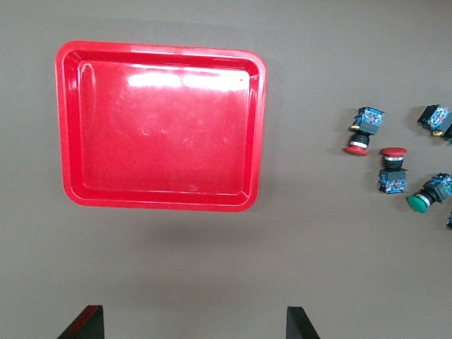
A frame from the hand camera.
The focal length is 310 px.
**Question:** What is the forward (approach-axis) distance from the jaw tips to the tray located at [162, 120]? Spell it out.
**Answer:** thirty-eight centimetres

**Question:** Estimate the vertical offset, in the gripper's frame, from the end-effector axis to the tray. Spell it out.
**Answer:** up sixteen centimetres

